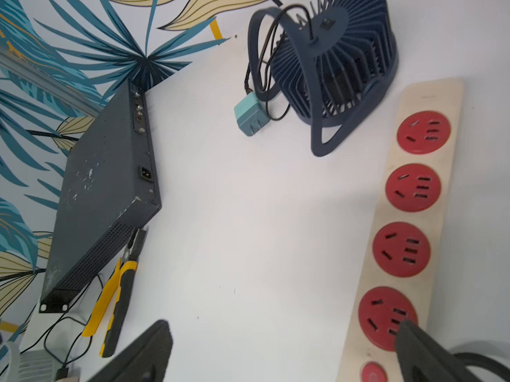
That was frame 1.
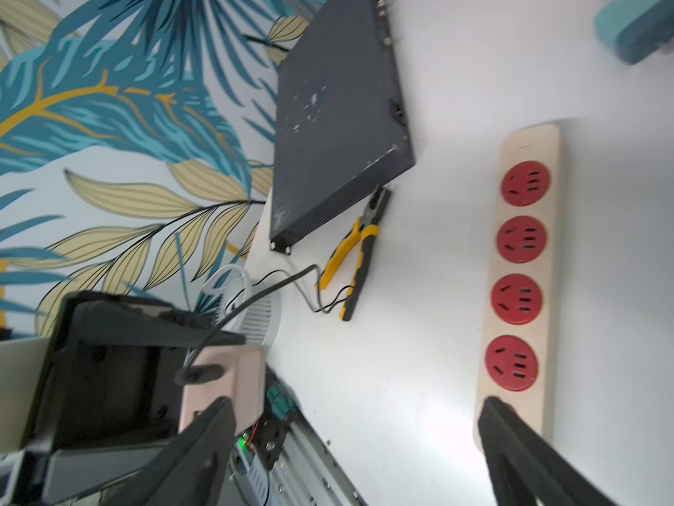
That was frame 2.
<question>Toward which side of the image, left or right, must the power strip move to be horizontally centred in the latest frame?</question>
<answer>left</answer>
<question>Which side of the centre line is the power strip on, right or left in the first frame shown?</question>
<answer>right</answer>
